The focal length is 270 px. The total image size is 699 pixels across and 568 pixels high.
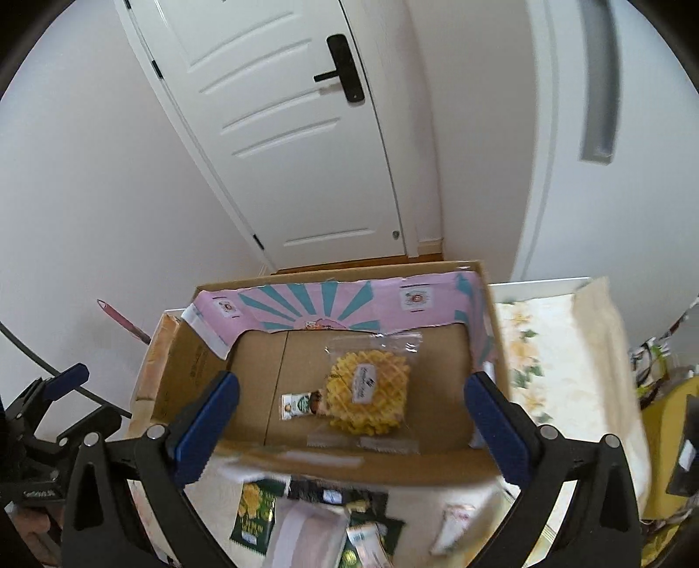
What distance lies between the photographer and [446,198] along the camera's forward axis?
33.38 inches

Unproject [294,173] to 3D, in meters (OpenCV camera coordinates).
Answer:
(-0.235, -0.532, 1.039)

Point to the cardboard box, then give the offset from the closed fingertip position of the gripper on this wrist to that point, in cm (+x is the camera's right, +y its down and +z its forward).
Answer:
(436,468), offset (5.5, 7.2, 1.1)

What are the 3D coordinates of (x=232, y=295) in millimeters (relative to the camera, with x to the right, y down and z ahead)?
(-135, -3, 288)

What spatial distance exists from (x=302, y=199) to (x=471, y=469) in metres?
1.202

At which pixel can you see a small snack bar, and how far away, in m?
(299, 406), 0.270 m

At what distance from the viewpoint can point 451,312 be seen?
0.848 feet

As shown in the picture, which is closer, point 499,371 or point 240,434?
point 499,371

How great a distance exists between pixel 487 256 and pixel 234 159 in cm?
107.5

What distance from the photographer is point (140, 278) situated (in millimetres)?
740

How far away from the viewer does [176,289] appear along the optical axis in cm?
90.9

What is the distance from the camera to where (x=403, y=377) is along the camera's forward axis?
24.3 centimetres

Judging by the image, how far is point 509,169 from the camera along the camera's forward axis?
234 mm

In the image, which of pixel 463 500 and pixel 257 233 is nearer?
pixel 463 500

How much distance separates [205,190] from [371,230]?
83.3cm

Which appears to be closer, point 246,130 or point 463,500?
point 463,500

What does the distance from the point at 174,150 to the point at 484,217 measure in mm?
1174

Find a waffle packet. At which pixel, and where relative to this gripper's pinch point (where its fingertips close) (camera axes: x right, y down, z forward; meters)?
(368, 392), offset (0.017, 0.051, 0.110)

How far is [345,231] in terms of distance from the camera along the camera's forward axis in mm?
1299

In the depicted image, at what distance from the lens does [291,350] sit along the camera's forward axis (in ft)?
1.048
